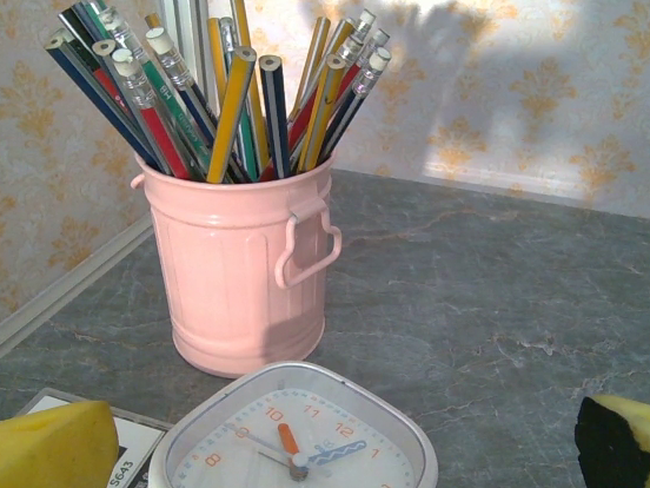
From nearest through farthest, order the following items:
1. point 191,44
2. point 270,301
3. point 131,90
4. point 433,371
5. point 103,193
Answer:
point 131,90, point 270,301, point 433,371, point 103,193, point 191,44

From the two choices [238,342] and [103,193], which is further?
[103,193]

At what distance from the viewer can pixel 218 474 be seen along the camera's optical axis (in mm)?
164

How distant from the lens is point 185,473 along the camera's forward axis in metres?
0.164

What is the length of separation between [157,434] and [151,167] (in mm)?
119

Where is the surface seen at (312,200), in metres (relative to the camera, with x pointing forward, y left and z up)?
(0.211, 0.005, 0.019)

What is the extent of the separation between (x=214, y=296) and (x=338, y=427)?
0.084 m

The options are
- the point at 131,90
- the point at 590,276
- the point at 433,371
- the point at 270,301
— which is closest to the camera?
the point at 131,90

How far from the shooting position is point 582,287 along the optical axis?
33.0 centimetres

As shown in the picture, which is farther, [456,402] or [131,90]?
[456,402]

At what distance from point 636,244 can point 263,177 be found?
345mm

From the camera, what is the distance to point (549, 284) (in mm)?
332

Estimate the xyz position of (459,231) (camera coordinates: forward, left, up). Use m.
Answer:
(0.394, -0.116, 0.011)

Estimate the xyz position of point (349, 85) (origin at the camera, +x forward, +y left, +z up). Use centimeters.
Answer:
(18.1, -1.0, 6.2)

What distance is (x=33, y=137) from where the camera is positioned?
33.8cm

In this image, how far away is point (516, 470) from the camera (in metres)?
0.208

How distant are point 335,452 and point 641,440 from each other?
12.5cm

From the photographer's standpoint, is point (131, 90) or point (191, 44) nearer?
point (131, 90)

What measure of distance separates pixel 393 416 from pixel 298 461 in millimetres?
43

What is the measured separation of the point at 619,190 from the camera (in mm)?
448

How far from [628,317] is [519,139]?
8.45 inches

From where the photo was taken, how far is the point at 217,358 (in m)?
0.243

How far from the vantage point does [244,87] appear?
0.152m
